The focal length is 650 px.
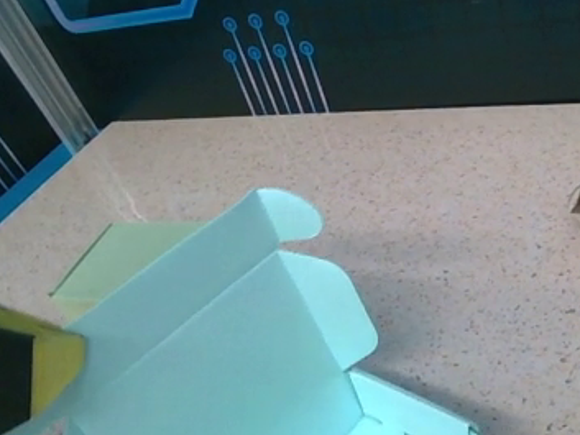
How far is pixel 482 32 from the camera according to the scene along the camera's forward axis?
2.097 ft

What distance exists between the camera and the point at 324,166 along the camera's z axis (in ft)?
2.31

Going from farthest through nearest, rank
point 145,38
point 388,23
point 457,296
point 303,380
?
point 145,38 → point 388,23 → point 457,296 → point 303,380

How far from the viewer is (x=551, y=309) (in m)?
0.45

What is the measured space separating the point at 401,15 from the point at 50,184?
0.52 m

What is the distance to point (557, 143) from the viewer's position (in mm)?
593

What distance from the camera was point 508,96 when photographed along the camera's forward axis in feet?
2.20

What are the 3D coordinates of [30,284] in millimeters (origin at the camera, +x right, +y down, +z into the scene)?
(-272, 72, 722)

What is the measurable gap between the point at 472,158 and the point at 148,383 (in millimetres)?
408

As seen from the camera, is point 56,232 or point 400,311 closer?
point 400,311

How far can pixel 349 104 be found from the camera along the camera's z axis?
77.5 cm

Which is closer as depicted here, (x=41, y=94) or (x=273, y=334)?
(x=273, y=334)

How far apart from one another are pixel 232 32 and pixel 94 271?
0.34 meters

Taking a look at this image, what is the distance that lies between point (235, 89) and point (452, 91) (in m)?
0.29

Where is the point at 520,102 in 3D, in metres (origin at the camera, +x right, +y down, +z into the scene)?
(0.247, -0.124, 0.667)

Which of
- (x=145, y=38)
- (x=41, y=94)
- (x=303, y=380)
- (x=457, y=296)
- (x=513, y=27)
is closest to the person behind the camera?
(x=303, y=380)

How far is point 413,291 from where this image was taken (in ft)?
1.68

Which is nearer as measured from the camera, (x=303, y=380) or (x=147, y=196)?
(x=303, y=380)

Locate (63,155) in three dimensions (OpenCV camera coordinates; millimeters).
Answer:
(-332, -92, 1013)

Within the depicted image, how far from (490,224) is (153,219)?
38.0cm

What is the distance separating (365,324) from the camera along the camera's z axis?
15.17 inches

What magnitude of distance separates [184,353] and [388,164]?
1.230 ft

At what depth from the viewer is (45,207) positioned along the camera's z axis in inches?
33.61
